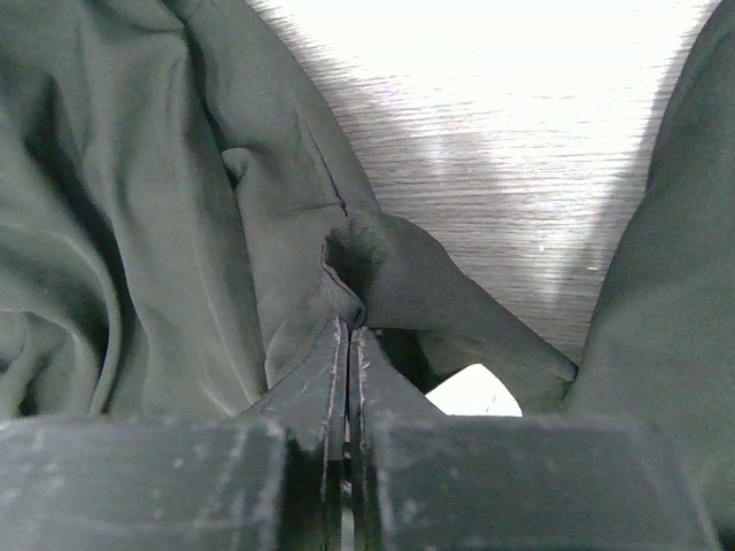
(1) In the actual world, the surface at (95, 421) is how far from the surface at (652, 145) (cm)? Leave out the unit.
Solution: 20.7
(2) Length of the straight line joining the surface at (10, 374) and the surface at (674, 295) (cm)? Leave out the unit.
Solution: 41.9
(3) What is the depth separation between the surface at (209, 393) and the surface at (10, 374), the farther of the two (cm)? Leave out the unit.
Solution: 4.7
(4) Give the depth of the surface at (95, 421) relative to the camera. Answer in cm. Leave out the unit.
Solution: 3.5
(5) What's the range from the camera to the surface at (131, 127) (cm)? Leave out the unit.
Solution: 26.1
